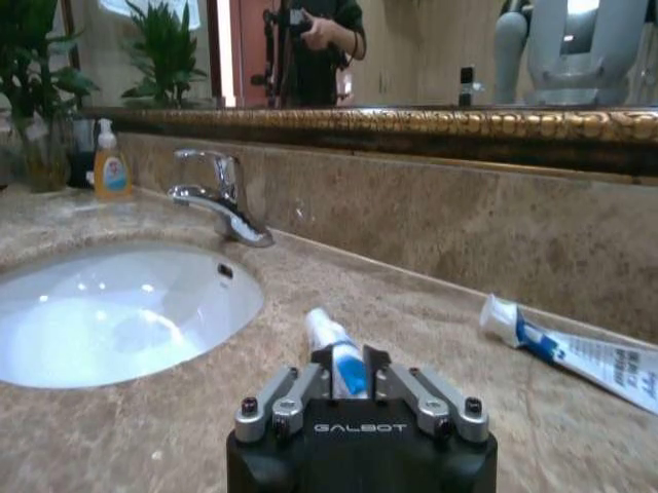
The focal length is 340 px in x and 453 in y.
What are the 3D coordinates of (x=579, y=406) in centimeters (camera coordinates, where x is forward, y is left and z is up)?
(26.8, -20.2, -9.3)

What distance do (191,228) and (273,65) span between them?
949mm

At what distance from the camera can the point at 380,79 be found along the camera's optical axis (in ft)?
7.195

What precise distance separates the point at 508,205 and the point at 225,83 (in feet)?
6.091

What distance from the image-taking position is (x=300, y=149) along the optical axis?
58.4 centimetres

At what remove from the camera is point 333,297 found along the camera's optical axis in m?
0.431

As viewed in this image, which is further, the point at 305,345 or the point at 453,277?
the point at 453,277

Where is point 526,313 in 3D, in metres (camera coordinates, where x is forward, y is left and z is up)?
(0.395, -0.234, -0.054)

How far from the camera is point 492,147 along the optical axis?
39.1cm

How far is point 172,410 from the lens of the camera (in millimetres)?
264

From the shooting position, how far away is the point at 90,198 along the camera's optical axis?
2.886 feet

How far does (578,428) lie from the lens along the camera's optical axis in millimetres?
250

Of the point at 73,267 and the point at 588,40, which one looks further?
the point at 588,40

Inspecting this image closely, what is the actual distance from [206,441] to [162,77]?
3.893 ft

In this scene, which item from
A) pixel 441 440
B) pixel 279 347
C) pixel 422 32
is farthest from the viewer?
pixel 422 32

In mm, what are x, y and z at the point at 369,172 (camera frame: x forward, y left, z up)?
(506, -59, 92)

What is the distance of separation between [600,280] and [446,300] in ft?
0.526

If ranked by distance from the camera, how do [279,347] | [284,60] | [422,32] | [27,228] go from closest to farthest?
[279,347]
[27,228]
[284,60]
[422,32]

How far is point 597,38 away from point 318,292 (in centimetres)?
104.7

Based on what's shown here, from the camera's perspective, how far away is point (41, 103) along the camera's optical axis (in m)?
0.960

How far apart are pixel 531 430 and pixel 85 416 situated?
1.110ft

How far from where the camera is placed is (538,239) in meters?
0.388
